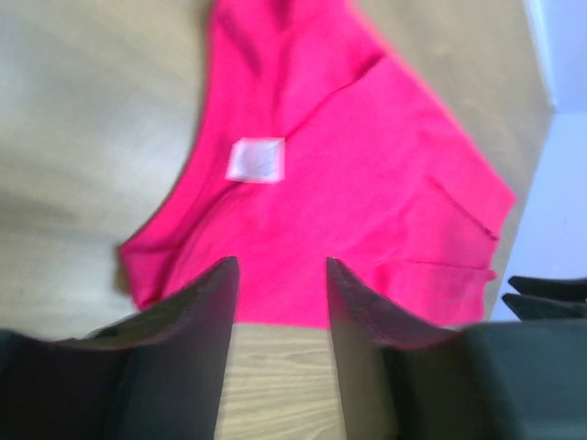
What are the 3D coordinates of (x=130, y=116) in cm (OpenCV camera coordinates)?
(-8.7, -5.7, 18.8)

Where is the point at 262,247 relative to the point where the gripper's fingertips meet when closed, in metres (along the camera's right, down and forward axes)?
(-0.018, 0.000, 0.113)

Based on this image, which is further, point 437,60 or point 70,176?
point 437,60

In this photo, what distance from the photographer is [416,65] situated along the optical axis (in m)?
0.374

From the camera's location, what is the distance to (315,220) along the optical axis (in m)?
0.294

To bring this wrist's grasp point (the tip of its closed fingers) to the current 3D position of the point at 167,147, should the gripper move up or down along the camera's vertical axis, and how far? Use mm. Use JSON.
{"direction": "up", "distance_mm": 61}

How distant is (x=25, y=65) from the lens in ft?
0.506

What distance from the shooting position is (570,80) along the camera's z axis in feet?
2.361

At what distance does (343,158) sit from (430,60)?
0.612ft

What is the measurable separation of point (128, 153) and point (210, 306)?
0.409ft

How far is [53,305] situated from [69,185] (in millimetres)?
62

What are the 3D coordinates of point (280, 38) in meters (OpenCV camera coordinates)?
(-0.010, -0.123, 0.234)

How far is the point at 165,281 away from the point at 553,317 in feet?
1.493

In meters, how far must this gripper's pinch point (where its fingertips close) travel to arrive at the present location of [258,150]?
0.100

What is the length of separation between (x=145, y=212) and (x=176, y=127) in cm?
5.2

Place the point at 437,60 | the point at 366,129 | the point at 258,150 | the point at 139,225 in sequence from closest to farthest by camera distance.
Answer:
the point at 139,225, the point at 258,150, the point at 366,129, the point at 437,60

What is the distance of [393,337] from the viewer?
0.069 m

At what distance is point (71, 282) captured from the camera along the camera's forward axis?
0.606 ft

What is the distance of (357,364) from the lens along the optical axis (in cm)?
8.4

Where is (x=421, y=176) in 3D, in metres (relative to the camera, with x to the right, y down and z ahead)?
(0.140, -0.055, 0.400)

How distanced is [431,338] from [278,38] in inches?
8.78

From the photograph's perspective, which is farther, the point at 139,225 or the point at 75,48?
the point at 139,225

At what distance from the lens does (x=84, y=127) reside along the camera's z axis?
6.87 inches

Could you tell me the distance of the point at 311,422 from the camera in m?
0.371

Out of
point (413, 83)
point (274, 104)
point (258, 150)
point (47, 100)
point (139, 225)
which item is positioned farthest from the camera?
point (413, 83)

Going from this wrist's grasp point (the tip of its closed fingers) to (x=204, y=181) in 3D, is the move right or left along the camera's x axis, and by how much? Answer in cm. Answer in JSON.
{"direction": "left", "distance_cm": 5.1}
